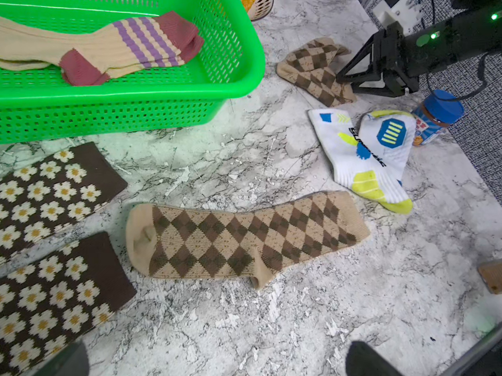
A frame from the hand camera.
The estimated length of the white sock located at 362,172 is 18.4 centimeters.
